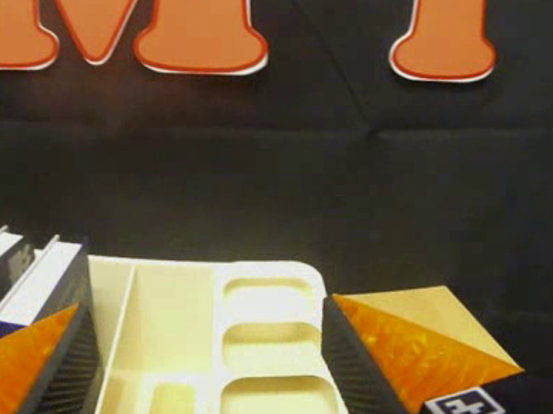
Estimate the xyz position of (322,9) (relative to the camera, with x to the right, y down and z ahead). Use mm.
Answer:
(59, -242, 458)

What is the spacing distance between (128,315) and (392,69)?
42.7 centimetres

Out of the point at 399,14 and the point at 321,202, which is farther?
the point at 321,202

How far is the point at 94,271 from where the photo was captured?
1.436 feet

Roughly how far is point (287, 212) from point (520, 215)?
377 millimetres

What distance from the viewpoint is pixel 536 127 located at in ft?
1.89

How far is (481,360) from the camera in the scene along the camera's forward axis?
110 millimetres

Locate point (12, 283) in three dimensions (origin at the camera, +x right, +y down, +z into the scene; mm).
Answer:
(-201, 80, 314)

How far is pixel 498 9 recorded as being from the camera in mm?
489

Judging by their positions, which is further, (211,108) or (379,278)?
(379,278)

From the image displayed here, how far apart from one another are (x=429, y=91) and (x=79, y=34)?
423mm

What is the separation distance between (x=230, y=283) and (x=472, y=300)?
0.50 meters

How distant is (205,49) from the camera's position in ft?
1.50

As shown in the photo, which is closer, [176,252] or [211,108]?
[211,108]

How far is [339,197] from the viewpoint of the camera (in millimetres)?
587

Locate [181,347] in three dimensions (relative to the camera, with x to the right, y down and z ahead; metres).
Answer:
(-0.096, 0.183, 0.483)

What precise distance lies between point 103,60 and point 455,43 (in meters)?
0.42

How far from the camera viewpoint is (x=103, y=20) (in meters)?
0.42

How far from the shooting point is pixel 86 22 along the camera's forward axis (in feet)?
1.39

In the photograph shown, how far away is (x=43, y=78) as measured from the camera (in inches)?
18.01

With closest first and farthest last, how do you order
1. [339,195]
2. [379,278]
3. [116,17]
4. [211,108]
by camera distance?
[116,17], [211,108], [339,195], [379,278]

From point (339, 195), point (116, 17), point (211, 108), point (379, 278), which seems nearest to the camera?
point (116, 17)

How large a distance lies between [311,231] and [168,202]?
0.19 metres
